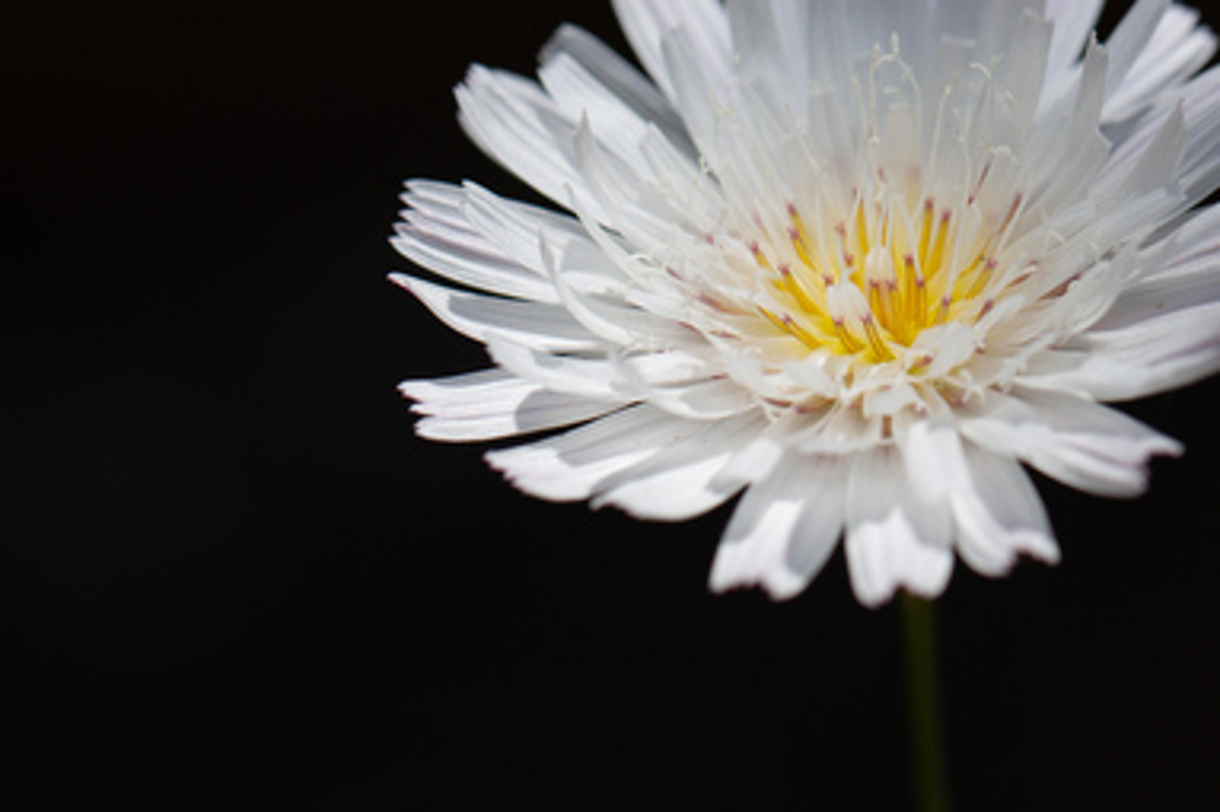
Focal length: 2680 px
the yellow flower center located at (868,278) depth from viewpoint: 12 centimeters
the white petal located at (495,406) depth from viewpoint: 11 centimeters
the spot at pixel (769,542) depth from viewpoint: 10 centimeters
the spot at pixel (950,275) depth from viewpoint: 12 centimeters
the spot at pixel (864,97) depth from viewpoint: 12 centimeters
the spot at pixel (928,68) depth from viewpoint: 12 centimeters
